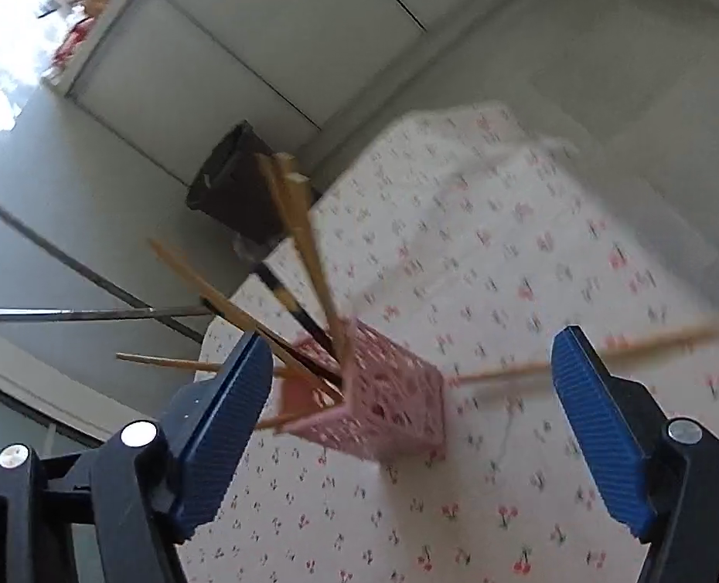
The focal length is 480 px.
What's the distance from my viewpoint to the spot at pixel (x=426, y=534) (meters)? Approx. 0.316 m.
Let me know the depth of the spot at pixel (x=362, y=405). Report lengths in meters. Approx. 0.298 m.
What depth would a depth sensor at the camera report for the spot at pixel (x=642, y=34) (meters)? Approx. 0.690 m.
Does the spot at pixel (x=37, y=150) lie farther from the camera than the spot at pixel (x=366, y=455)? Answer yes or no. Yes.
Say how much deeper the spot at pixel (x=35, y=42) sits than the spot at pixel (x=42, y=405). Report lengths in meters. Approx. 0.524 m.
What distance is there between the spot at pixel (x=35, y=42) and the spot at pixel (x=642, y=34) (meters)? Approx. 1.630 m.
